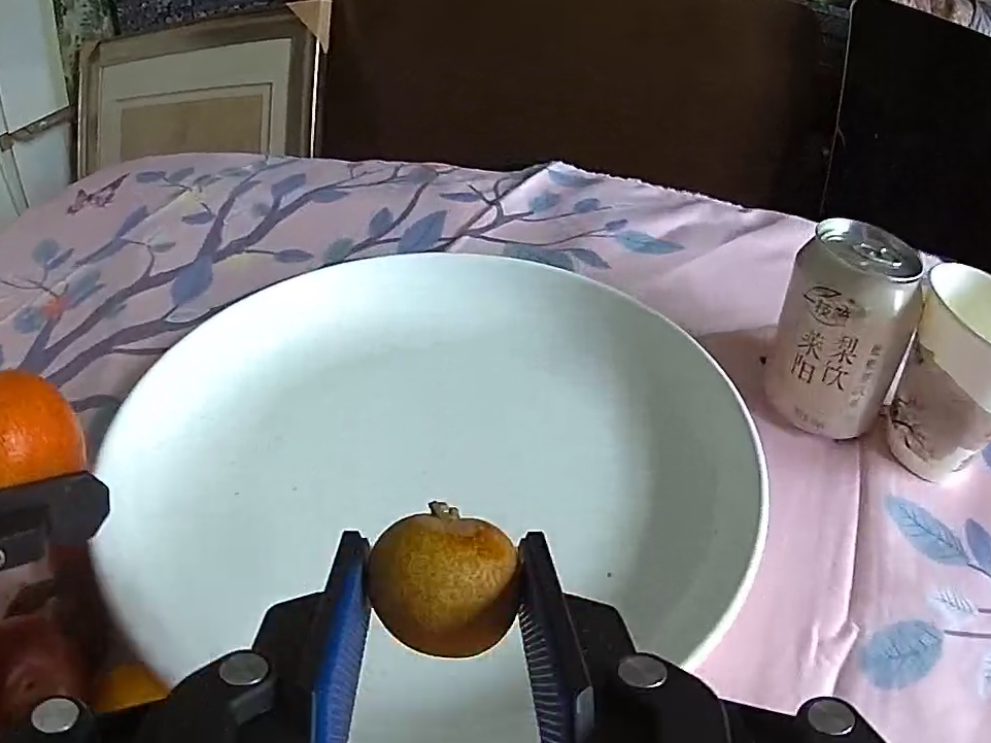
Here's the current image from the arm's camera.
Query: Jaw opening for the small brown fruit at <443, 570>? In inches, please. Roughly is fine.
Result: Around 1 inch, I'd say.
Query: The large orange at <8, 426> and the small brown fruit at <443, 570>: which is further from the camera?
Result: The large orange is the farther one.
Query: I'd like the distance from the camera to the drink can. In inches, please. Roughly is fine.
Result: Depth: 9 inches.
